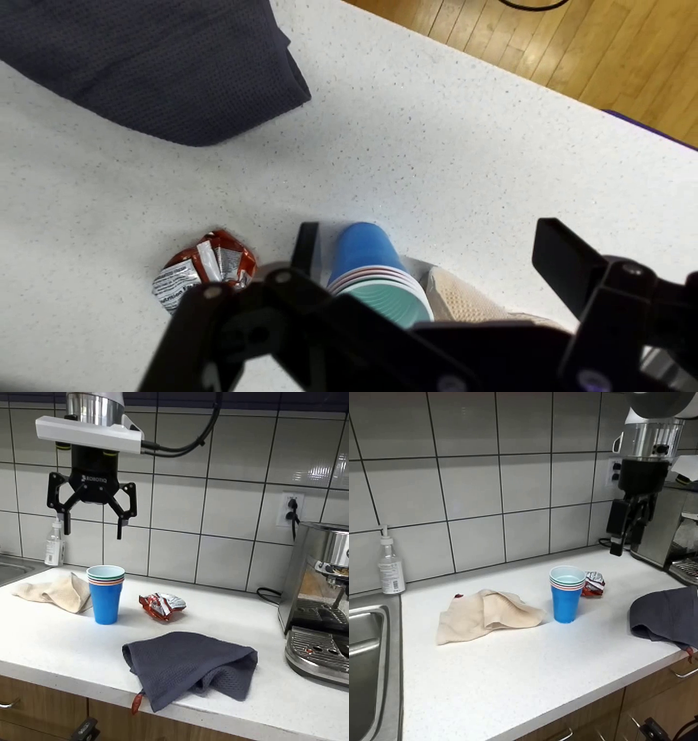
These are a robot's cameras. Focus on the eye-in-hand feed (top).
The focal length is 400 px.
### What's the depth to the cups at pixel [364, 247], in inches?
about 14.3 inches

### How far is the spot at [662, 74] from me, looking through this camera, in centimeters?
about 127.9 centimeters

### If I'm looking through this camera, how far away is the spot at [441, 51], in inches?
about 14.4 inches

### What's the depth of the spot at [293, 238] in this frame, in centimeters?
about 43.6 centimeters

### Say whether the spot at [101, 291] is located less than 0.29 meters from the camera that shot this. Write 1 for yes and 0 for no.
0

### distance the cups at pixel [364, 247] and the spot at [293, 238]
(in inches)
about 4.1 inches

